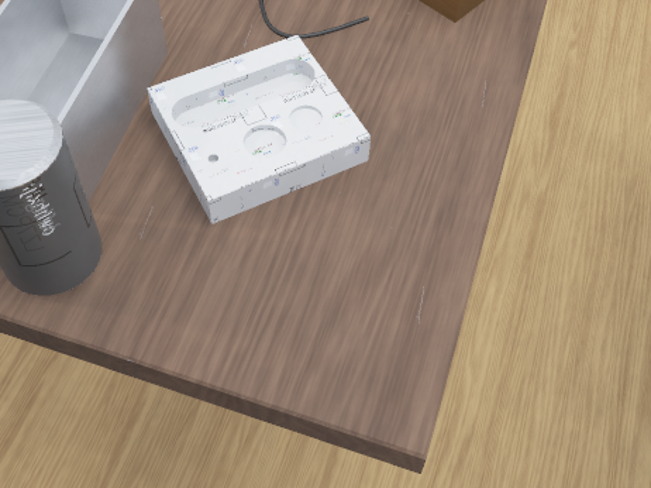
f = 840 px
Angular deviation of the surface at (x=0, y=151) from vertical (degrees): 90
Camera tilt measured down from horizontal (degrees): 57
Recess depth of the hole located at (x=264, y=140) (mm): 6
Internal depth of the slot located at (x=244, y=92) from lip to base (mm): 15
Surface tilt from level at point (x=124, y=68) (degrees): 90
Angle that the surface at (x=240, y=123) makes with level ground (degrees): 0
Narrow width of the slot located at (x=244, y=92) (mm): 31
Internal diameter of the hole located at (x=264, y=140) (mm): 30
